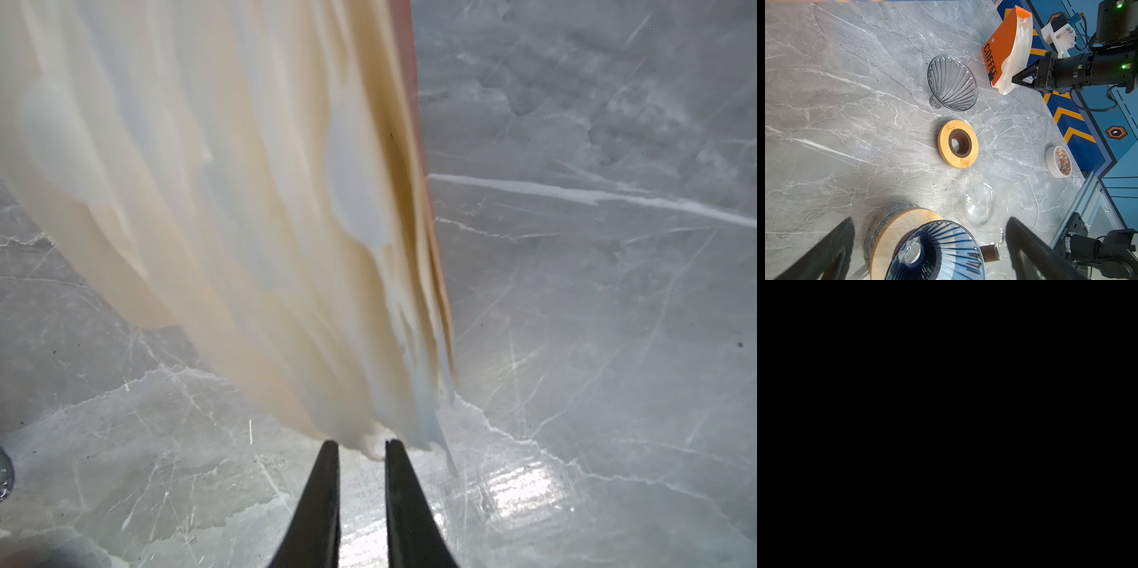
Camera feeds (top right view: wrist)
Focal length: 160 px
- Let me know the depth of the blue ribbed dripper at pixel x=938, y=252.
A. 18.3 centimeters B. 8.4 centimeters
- A
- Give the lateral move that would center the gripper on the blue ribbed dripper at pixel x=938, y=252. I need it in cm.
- right by 1.0 centimeters
